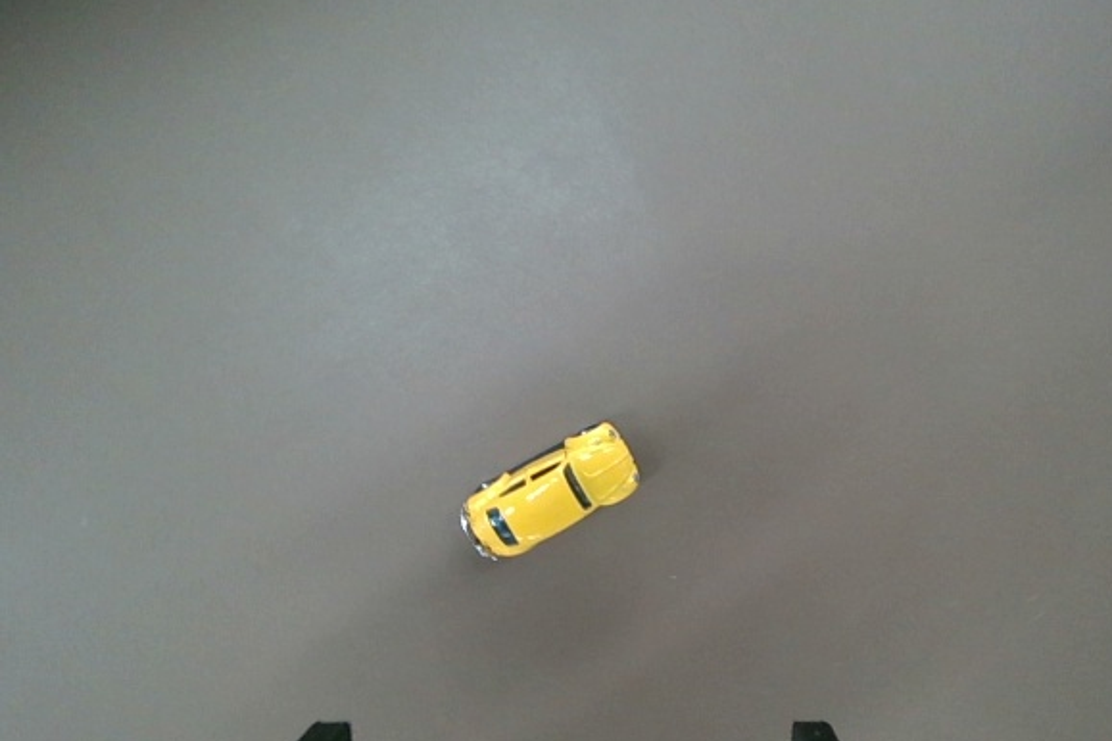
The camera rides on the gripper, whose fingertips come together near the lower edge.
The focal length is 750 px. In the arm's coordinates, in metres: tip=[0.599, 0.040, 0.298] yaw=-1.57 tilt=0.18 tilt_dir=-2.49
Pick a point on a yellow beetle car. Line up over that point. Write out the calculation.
Yellow beetle car: at (586, 473)
Going straight down, the gripper lands at: (548, 443)
Offset right in the image ≈ 0.021 m
Offset up in the image ≈ -0.014 m
Image right, in the arm's axes = (cos(yaw), sin(yaw)) = (cos(-1.57), sin(-1.57)) = (0.001, -1.000)
Image up, in the arm's axes = (-sin(yaw), cos(yaw)) = (1.000, 0.001)
Move = offset right · image right + offset up · image up = 0.021 · (0.001, -1.000) + (-0.014) · (1.000, 0.001) = (-0.014, -0.021) m
Goal = tip + move = (0.599, 0.040) + (-0.014, -0.021) = (0.585, 0.019) m
Distance to move = √((-0.014)² + (-0.021)²) = 0.025 m
Lined up before the move (within 0.02 m)? 0.025 ≥ 0.02, so no
